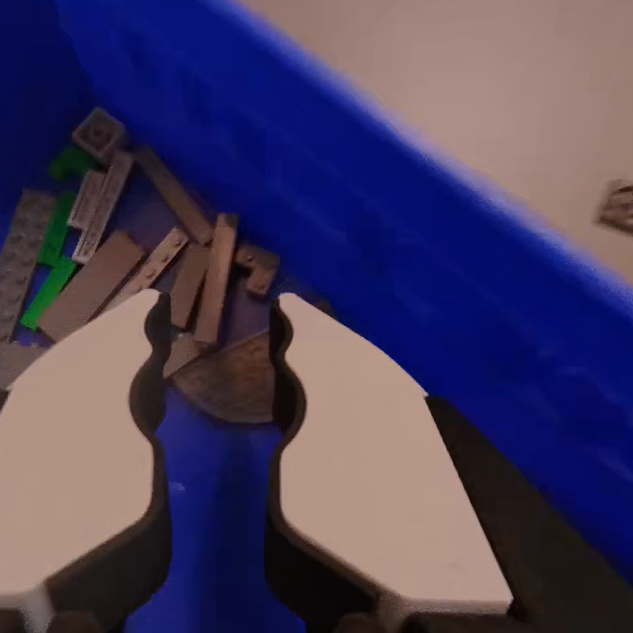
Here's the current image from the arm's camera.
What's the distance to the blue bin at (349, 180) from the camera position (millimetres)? about 139 mm
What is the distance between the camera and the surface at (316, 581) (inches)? about 2.7 in
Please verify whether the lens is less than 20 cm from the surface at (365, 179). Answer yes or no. yes
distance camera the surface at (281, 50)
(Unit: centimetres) about 11.9 cm
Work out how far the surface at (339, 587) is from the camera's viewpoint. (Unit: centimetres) about 6.7 cm
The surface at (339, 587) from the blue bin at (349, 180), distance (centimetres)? about 9.8 cm
